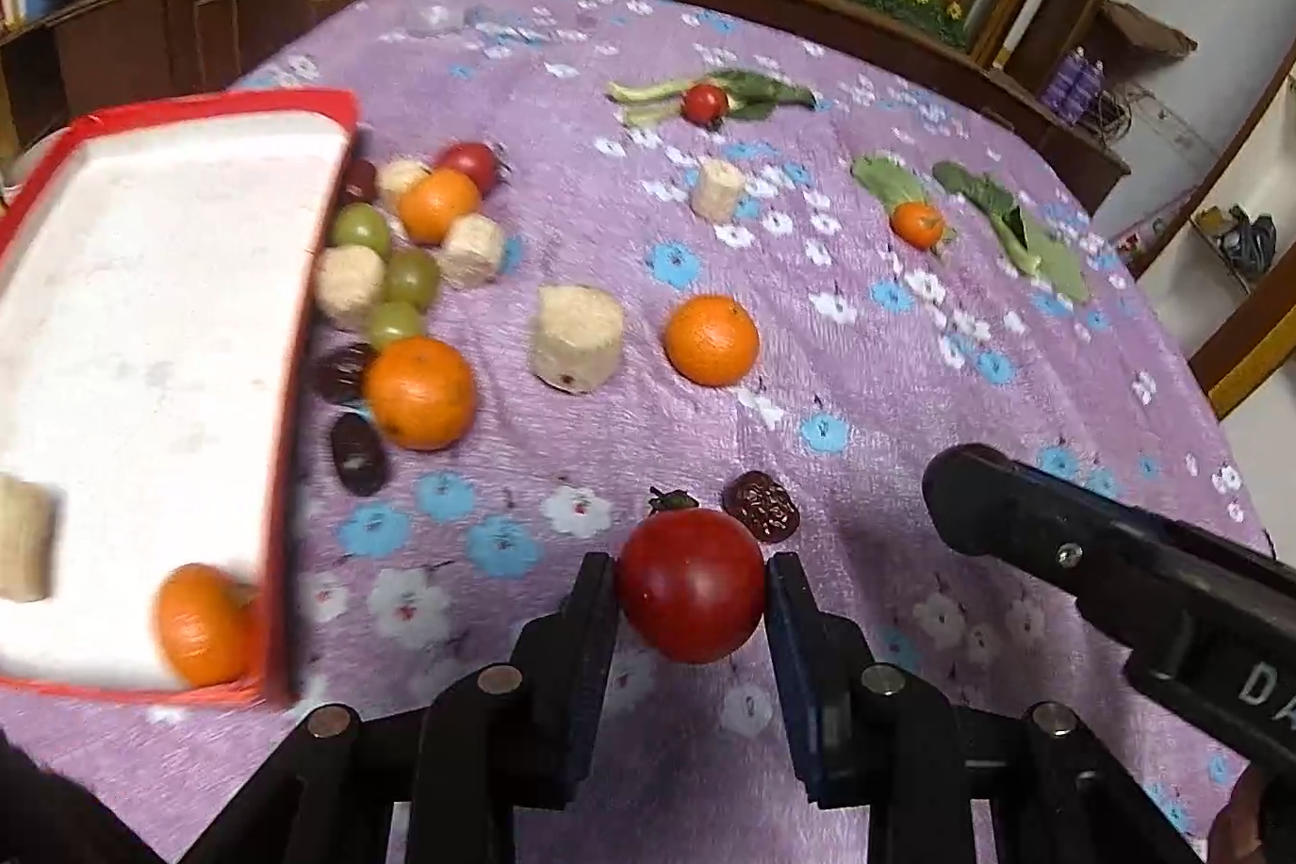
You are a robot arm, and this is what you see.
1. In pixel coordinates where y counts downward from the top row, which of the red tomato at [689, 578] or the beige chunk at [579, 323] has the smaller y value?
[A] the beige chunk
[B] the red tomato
A
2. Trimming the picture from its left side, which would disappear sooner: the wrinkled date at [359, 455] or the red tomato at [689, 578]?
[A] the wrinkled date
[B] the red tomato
A
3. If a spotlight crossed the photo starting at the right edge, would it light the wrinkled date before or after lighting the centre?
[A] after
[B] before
A
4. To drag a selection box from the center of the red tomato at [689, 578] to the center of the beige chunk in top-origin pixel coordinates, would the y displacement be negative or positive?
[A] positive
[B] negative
B
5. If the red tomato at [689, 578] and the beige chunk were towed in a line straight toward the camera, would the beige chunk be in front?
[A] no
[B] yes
A
